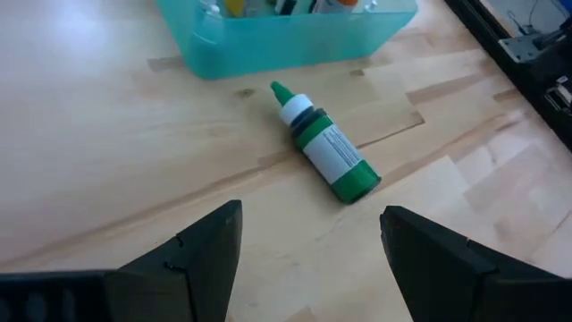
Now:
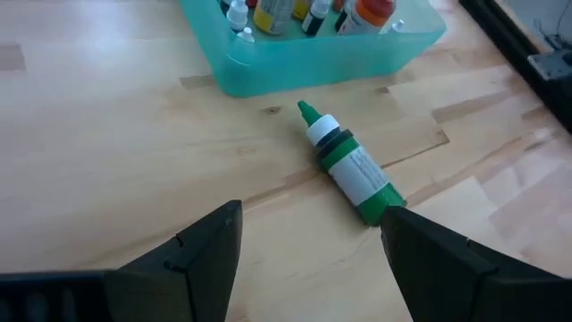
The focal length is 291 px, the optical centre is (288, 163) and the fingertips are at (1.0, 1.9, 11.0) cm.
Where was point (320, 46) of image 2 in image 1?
[291, 23]
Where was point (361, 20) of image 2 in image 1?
[334, 1]
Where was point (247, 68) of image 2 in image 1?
[216, 47]
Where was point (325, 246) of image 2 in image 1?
[302, 225]
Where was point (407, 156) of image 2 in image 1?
[384, 136]
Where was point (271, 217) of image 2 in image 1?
[246, 198]
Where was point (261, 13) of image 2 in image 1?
out of view
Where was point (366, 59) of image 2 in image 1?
[340, 39]
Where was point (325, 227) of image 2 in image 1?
[301, 206]
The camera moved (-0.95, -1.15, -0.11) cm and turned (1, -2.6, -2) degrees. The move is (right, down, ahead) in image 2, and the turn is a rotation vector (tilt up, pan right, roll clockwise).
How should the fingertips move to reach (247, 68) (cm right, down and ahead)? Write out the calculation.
Match in image 1: (216, 47)
Lens distortion: small
Without the rotation = (216, 47) rotated by (-1, 2.6, 2) degrees = (234, 52)
Parallax in y = 52 - 68 = -16 px
Pixels from centre = 52 - 163 = -111 px
Depth = (focal length * move down - pixels from centre * move ahead) / parallax = (291 * (-1.15) - (-111) * (-0.11)) / (-16) = (-334.65 - 12.21) / (-16) = -346.86 / (-16) = 21.7 cm
Right of the camera = (x - centre x) * depth / focal length = (247 - 288) * 21.7 / 291 = -3.1 cm
Down from the camera = (y - centre y) * depth / focal length = (68 - 163) * 21.7 / 291 = -7.1 cm
Offset = (right, down, depth) - fingertips = (-3.1, -7.1, 21.7) - (1.0, 1.9, 11.0) = (-4.1, -9.0, 10.7) cm
If I closed now, would that point be between the fingertips? no
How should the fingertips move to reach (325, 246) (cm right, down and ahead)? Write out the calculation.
Match in image 1: (302, 225)
Lens distortion: small
Without the rotation = (302, 225) rotated by (-1, 2.6, 2) degrees = (313, 231)
Parallax in y = 231 - 246 = -15 px
Pixels from centre = 231 - 163 = 68 px
Depth = (focal length * move down - pixels from centre * move ahead) / parallax = (291 * (-1.15) - 68 * (-0.11)) / (-15) = (-334.65 - (-7.48)) / (-15) = -327.17 / (-15) = 21.8 cm
Right of the camera = (x - centre x) * depth / focal length = (325 - 288) * 21.8 / 291 = 2.8 cm
Down from the camera = (y - centre y) * depth / focal length = (246 - 163) * 21.8 / 291 = 6.2 cm
Offset = (right, down, depth) - fingertips = (2.8, 6.2, 21.8) - (1.0, 1.9, 11.0) = (1.8, 4.3, 10.8) cm
If I closed now, would that point be between the fingertips? no
